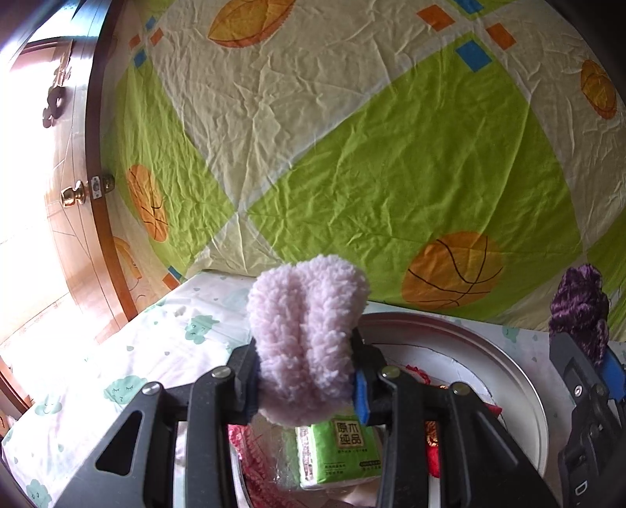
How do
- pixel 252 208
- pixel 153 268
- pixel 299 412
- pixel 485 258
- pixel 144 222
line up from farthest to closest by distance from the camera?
1. pixel 153 268
2. pixel 144 222
3. pixel 252 208
4. pixel 485 258
5. pixel 299 412

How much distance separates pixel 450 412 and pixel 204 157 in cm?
39.1

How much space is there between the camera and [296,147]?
270mm

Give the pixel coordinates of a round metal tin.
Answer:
(505, 360)

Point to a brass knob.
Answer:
(74, 195)

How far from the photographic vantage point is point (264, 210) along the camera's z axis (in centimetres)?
32.9

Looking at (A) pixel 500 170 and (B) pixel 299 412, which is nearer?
(B) pixel 299 412

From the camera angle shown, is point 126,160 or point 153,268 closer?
point 126,160

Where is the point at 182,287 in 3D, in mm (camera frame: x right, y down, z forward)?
(-232, 39, 405)

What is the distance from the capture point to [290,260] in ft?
1.177

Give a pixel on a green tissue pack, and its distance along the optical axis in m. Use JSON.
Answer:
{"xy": [339, 449], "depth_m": 0.110}

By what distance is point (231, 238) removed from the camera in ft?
1.222

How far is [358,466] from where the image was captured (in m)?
0.103

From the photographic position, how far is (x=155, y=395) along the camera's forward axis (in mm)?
61

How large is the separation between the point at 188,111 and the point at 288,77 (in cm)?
17.4

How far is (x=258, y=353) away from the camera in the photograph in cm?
9.0

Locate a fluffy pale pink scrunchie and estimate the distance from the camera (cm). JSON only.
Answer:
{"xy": [307, 336], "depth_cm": 9.0}

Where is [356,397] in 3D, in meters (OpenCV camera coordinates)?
(0.019, 0.048, 0.078)

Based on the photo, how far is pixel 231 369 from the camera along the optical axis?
0.260 ft

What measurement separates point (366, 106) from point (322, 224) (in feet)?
0.529

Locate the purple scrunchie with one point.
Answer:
[581,309]

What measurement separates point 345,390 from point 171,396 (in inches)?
2.56
